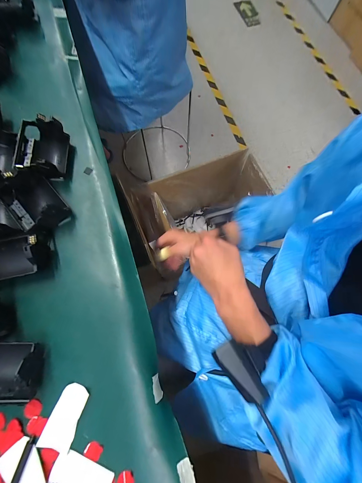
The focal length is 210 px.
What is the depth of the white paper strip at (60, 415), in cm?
20.6
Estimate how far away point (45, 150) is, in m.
0.253
